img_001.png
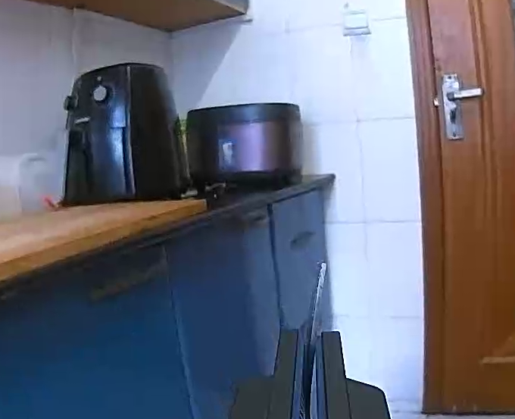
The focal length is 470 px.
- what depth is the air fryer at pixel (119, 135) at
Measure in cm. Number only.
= 86.4
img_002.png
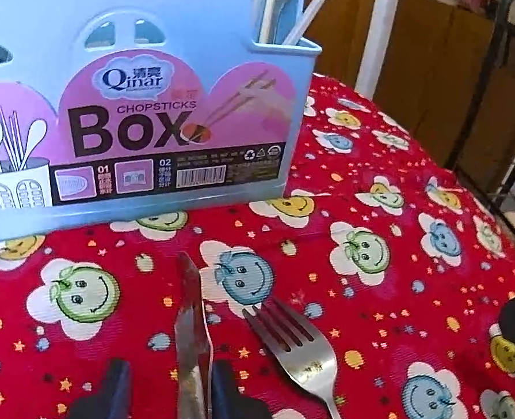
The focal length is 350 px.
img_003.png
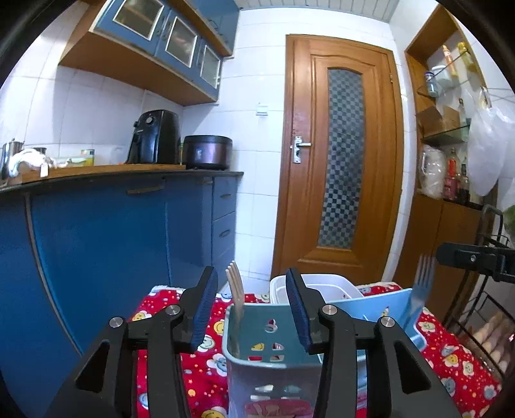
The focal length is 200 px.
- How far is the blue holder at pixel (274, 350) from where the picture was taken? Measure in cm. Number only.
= 15.2
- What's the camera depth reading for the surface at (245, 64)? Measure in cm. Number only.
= 115.0
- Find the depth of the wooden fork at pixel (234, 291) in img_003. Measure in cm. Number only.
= 12.1
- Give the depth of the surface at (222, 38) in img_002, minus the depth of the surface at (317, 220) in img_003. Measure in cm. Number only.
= -113.3
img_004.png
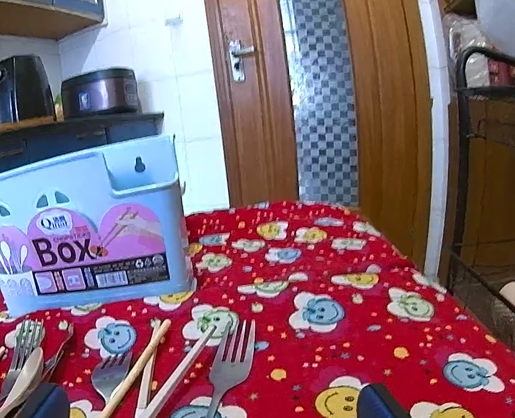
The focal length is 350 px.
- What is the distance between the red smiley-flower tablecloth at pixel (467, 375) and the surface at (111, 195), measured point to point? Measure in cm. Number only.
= 26.3
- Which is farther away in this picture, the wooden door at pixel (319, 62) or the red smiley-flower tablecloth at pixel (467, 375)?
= wooden door
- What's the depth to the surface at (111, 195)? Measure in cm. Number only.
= 24.5
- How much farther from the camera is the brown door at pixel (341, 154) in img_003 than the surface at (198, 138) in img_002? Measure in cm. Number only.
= 98.8
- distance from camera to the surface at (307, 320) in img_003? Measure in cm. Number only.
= 7.3
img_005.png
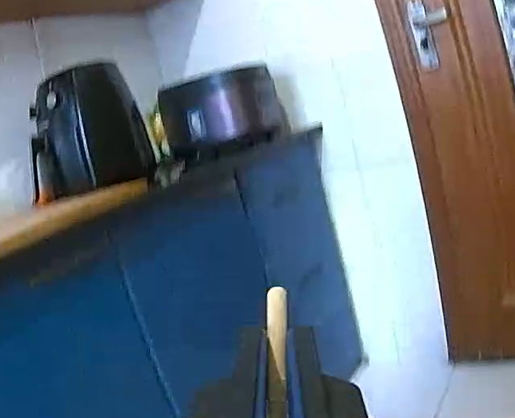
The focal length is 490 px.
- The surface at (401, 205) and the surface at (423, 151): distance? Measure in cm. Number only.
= 18.2
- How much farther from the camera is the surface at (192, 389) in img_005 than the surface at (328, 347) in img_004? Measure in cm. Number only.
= 70.6
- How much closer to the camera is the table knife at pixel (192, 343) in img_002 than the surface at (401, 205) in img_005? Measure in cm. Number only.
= 120.5
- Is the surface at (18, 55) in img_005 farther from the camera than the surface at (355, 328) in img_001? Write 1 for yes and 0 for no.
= 0
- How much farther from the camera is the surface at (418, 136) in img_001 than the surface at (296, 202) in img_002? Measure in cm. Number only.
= 102.2
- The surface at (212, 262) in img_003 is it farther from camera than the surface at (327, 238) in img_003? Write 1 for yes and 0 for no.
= 0
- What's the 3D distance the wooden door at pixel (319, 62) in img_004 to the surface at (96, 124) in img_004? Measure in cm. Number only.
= 86.5
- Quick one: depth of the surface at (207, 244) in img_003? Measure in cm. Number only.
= 101.5
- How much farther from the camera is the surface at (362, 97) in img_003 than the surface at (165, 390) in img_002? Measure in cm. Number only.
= 90.4
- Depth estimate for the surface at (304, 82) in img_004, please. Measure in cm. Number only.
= 133.7
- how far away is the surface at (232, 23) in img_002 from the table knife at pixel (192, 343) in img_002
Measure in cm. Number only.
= 13.1
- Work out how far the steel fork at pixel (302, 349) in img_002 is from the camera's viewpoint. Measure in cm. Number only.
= 13.4
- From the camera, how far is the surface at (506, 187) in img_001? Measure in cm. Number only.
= 114.3
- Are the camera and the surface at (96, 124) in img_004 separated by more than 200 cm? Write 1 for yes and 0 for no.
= 0
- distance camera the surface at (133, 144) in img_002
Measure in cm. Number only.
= 15.1
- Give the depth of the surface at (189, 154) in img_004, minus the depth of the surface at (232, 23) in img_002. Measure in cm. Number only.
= 138.1
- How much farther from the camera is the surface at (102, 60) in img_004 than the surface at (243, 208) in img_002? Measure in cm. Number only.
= 126.2
